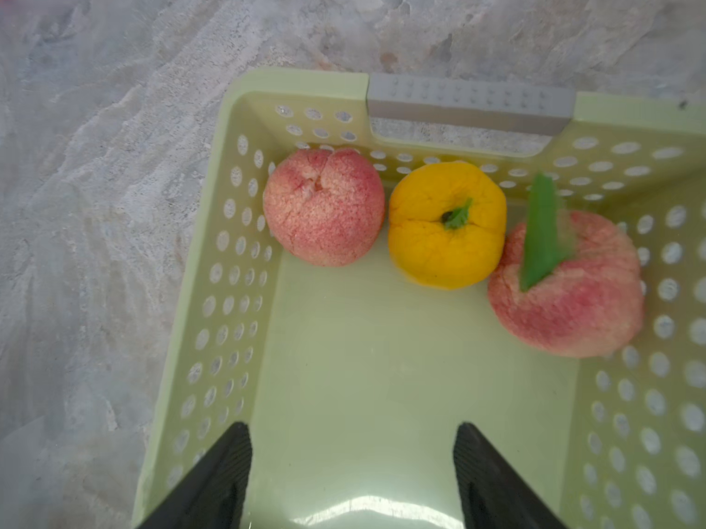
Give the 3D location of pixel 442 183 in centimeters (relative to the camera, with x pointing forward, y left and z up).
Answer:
(15.4, -4.4, 3.8)

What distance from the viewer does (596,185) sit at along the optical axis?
161 mm

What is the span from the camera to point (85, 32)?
0.262 m

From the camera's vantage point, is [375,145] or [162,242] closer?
[375,145]

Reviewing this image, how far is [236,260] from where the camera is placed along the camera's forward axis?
165 millimetres

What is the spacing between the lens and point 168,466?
0.470 feet

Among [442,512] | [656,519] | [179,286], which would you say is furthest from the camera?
[179,286]

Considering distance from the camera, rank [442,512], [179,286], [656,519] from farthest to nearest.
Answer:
[179,286] > [442,512] > [656,519]

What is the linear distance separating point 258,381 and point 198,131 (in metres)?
0.180

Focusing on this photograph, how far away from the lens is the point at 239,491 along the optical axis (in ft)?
0.284

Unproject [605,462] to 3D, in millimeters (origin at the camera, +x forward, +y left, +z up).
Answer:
(152, -123, -90)

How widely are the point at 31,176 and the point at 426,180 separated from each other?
319 mm

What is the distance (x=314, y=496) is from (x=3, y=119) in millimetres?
379

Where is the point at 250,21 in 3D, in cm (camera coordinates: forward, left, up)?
(24.1, 7.9, 17.6)

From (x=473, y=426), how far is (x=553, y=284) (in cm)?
8.5

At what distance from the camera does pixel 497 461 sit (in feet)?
0.245

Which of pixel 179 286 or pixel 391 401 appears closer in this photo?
pixel 391 401

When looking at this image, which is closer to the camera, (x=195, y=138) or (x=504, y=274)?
(x=504, y=274)

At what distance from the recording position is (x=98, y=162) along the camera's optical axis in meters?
0.249

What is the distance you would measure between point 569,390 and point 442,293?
90 millimetres

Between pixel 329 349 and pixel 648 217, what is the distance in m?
0.186

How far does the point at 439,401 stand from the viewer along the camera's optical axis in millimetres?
198

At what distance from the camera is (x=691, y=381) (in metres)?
0.118
